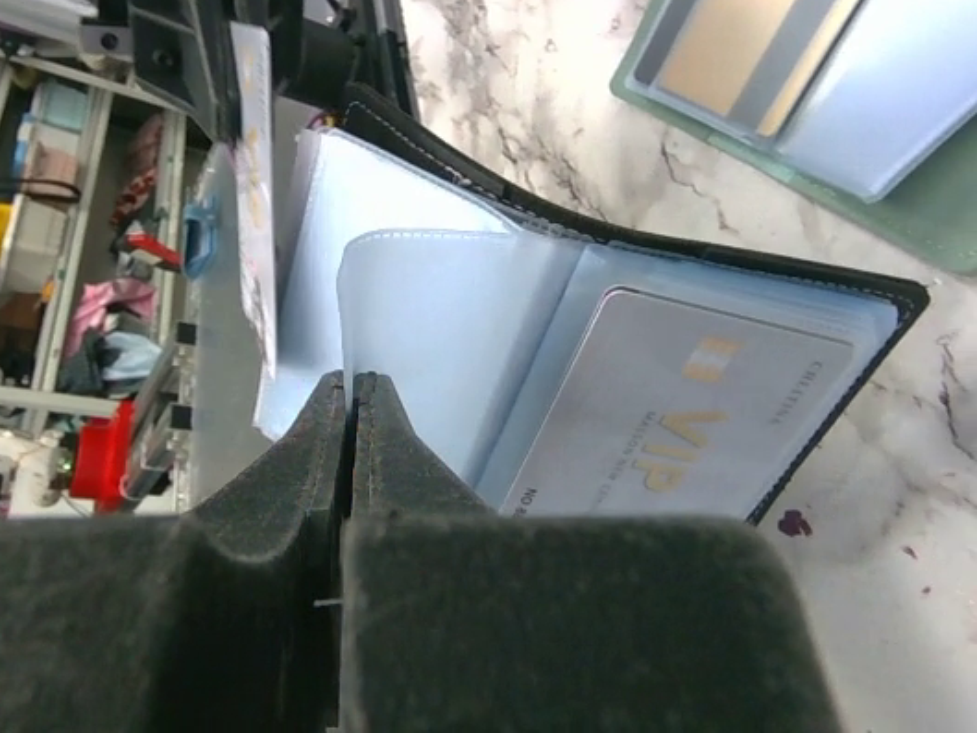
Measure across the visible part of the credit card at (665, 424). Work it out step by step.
True size ≈ 5.3 cm
Edge pixels: (556, 398), (795, 455)
Size in the image = √((795 - 556)² + (455 - 398)²) = 246 px
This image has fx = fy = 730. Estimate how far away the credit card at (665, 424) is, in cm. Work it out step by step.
Distance from the camera = focal length × true size / size in the image = 730 × 5.3 / 246 = 15.7 cm
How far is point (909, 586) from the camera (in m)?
0.175
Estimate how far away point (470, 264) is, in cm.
15.7
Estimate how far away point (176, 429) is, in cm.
85.5
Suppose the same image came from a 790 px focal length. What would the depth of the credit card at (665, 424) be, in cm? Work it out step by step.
Distance from the camera = focal length × true size / size in the image = 790 × 5.3 / 246 = 17.0 cm
